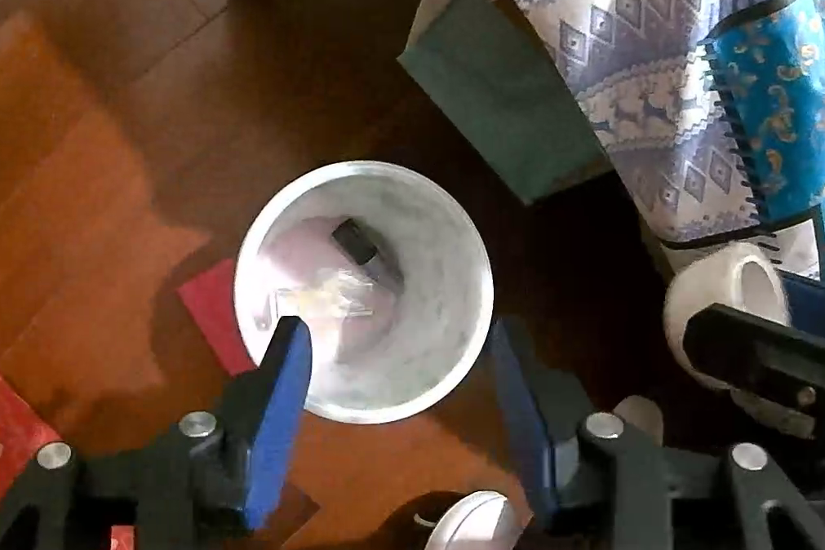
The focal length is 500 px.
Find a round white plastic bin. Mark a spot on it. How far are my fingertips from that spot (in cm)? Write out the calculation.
Where the fingertips would meet: at (403, 335), depth ≈ 13.1 cm
Round white plastic bin: at (453, 241), depth ≈ 38.3 cm
Forward = object depth - fingertip depth = 38.3 - 13.1 = 25.2 cm
Right of the fingertips ≈ 3.8 cm
Down from the fingertips ≈ -0.6 cm
Straight-line distance = sqrt(forward^2 + right^2 + down^2) = sqrt(25.2^2 + 3.8^2 + (-0.6)^2) = 25.5 cm
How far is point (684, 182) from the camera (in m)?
0.251
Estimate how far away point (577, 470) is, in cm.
7.0
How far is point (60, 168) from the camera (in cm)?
44.6
